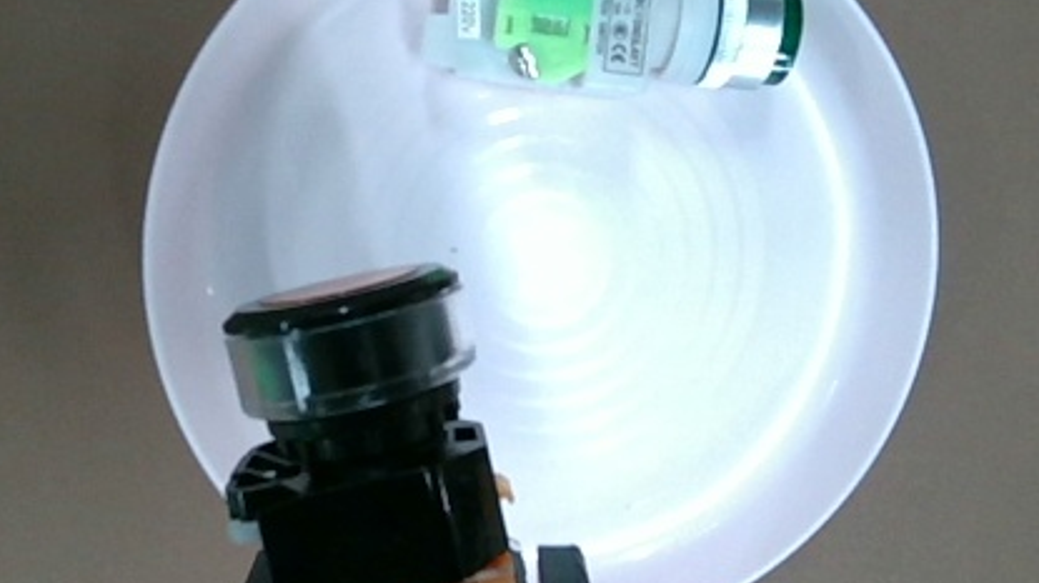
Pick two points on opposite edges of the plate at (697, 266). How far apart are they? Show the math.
True span ~ 18.4 cm
Edges: (187, 83), (919, 356)
Span in the image = sqrt((919 - 187)**2 + (356 - 83)**2) = 781 px
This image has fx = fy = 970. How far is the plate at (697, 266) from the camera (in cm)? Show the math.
Distance = focal length * true span / span in the image = 970 * 18.4 / 781 = 22.9 cm
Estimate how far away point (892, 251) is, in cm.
23.8
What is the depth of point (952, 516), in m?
0.262
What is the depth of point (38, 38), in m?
0.222
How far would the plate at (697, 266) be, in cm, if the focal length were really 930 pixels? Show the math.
Distance = focal length * true span / span in the image = 930 * 18.4 / 781 = 21.9 cm
